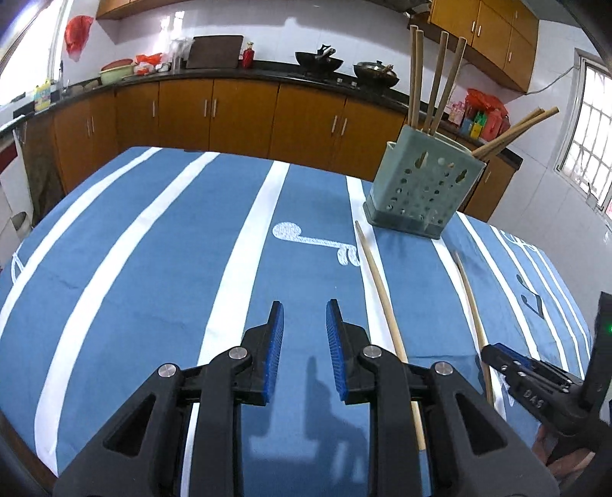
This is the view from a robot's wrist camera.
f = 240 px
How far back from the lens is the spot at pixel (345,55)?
roughly 132.1 centimeters
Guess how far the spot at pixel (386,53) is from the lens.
roughly 128.3 centimeters
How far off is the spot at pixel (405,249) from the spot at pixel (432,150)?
roughly 13.2 centimeters
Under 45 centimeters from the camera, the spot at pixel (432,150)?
yes
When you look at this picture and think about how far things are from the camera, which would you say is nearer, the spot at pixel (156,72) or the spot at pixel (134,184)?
the spot at pixel (134,184)
